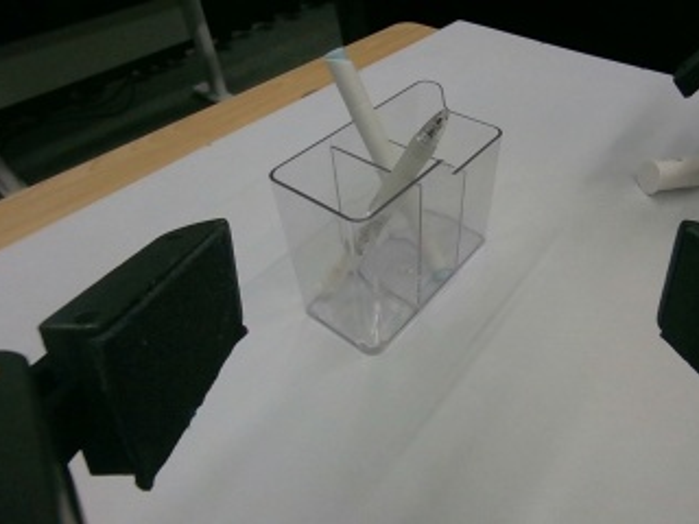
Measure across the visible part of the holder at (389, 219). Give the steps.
Actual size ≈ 16.2 cm
Edges: (319, 322), (438, 84)
Apparent size = sqrt((438 - 319)^2 + (322 - 84)^2) = 266 px
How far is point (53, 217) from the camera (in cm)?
38.6
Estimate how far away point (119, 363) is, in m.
0.06
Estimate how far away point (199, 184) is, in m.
0.39
